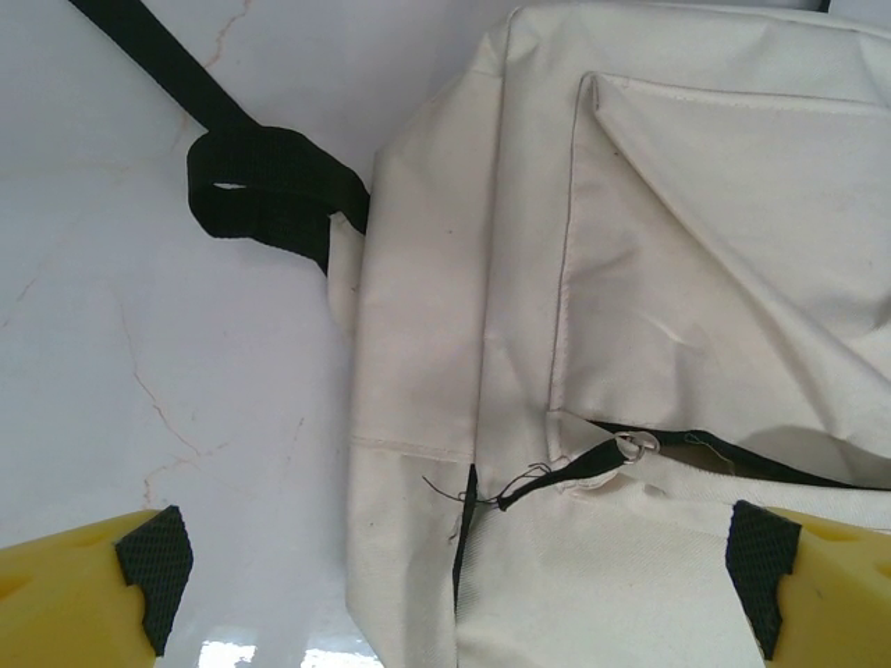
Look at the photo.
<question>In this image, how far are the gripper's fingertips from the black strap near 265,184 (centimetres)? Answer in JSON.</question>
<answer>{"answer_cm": 17.0}</answer>
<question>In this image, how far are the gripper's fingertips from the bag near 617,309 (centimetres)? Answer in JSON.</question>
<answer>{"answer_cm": 14.1}</answer>
